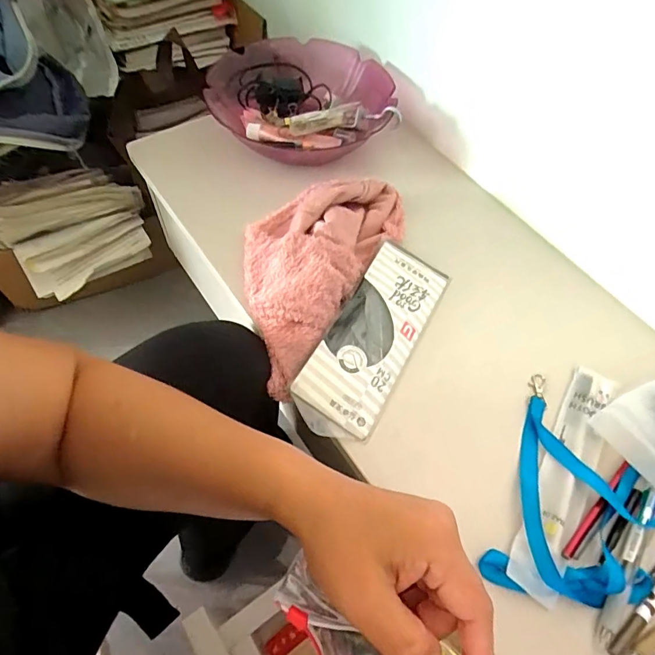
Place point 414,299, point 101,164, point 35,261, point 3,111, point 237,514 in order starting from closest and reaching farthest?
point 237,514, point 414,299, point 3,111, point 35,261, point 101,164

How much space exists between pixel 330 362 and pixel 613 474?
0.27 meters

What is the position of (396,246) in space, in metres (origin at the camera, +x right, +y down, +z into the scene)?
(0.079, -0.093, 0.533)

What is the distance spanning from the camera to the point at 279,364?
1.420ft

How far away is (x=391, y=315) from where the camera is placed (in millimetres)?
470

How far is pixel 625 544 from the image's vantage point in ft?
1.23

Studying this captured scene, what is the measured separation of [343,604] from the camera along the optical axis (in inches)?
8.64

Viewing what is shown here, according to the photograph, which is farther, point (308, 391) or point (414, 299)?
point (414, 299)

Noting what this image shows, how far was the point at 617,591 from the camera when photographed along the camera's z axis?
354mm

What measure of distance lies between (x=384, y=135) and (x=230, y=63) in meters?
0.58

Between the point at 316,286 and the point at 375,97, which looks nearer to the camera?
the point at 316,286

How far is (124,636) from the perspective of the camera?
69.3 cm

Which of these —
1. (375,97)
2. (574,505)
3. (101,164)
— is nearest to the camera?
(574,505)

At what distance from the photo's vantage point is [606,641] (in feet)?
1.12

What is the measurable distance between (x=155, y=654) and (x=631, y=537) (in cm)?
67.6

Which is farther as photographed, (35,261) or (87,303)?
(87,303)

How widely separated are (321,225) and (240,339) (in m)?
0.15

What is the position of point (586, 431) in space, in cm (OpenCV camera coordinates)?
(24.0, 9.7, 43.0)

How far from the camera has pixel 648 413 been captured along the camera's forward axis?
0.42 m

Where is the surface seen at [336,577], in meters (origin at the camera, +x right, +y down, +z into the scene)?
(0.004, 0.121, 0.225)

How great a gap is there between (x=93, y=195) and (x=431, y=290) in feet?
2.40

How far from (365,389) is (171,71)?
0.97 m

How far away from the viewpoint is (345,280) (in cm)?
48.4
